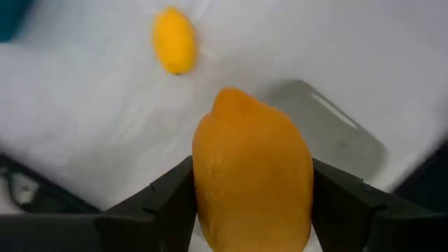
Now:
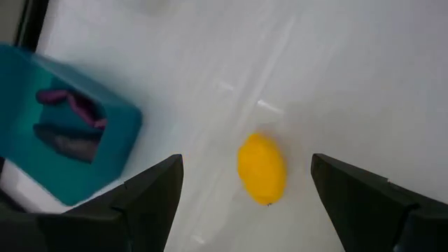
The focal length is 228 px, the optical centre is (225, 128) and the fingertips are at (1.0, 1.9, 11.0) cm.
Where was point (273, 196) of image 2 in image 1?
[182, 65]
